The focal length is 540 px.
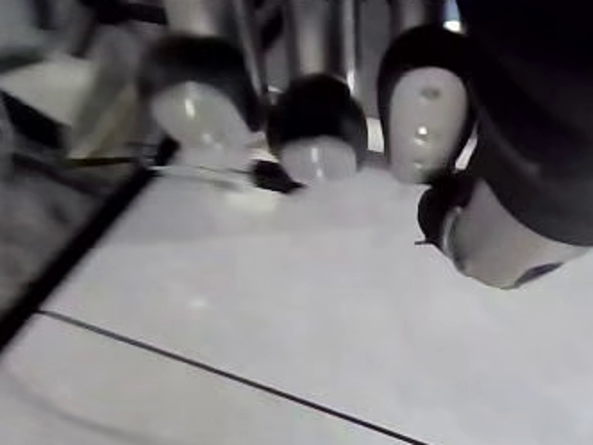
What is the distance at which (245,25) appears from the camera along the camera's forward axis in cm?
10.7

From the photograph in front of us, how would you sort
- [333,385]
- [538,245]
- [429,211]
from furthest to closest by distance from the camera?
[333,385], [429,211], [538,245]

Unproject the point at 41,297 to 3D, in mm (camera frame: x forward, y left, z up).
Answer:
(883, 358, -105)

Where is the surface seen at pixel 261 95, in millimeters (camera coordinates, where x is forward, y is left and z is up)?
(115, 7, 26)

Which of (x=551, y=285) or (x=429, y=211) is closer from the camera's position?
(x=429, y=211)

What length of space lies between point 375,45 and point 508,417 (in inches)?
23.90

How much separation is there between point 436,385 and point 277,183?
411 millimetres

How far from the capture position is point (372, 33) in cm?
12.0

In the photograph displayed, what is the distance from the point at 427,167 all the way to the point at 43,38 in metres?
0.78

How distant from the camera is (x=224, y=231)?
2.955ft

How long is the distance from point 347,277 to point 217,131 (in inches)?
27.21

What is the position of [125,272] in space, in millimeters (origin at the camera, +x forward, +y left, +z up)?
(893, 249, -73)

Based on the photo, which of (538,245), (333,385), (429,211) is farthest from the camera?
(333,385)

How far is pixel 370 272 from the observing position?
78.7 centimetres

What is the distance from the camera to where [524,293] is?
70.4cm

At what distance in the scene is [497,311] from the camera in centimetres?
69.8

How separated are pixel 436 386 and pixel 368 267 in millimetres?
201

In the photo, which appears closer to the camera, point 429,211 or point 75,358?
point 429,211

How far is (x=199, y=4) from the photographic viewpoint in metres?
0.10

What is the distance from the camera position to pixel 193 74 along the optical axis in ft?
0.34

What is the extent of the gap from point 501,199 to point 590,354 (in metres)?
0.66

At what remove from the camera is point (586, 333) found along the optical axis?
648mm
